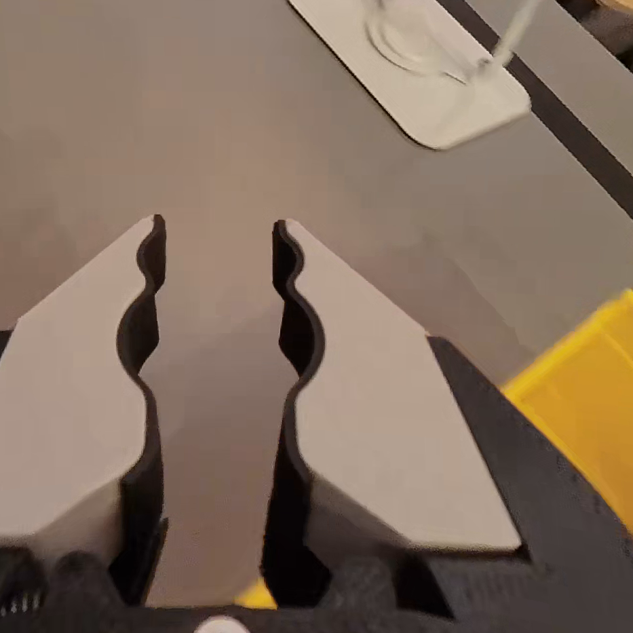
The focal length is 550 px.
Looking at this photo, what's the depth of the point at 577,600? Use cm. Somewhere near 6.6 centimeters.
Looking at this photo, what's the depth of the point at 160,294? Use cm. Somewhere near 33.1 centimeters.
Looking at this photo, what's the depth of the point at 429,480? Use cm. Somewhere near 7.5 centimeters.
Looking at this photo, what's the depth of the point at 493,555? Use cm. Somewhere near 6.9 centimeters.
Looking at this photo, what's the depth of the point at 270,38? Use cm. Somewhere near 47.3 centimeters.
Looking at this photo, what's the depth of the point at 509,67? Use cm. Somewhere near 58.2 centimeters.
